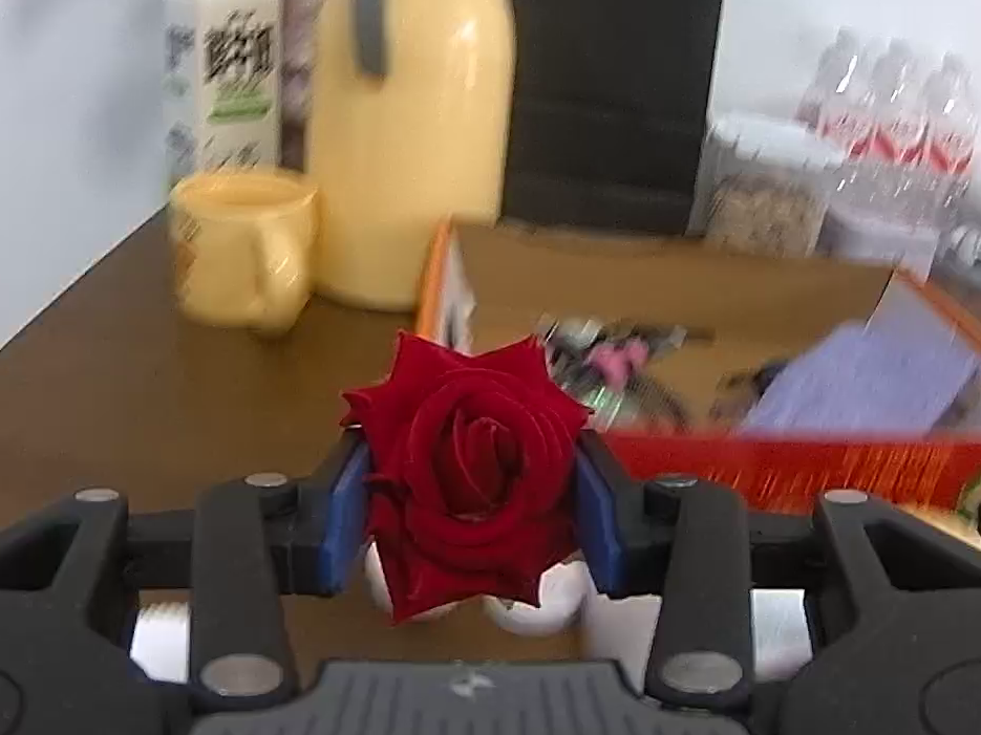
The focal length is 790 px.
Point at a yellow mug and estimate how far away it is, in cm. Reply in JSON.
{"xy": [243, 228], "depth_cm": 45.7}
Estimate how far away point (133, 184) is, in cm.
78.1
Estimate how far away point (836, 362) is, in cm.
42.2
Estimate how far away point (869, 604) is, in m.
0.065
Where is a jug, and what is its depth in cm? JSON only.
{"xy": [412, 81], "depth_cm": 47.8}
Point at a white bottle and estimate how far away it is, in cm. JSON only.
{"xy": [837, 62], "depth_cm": 68.8}
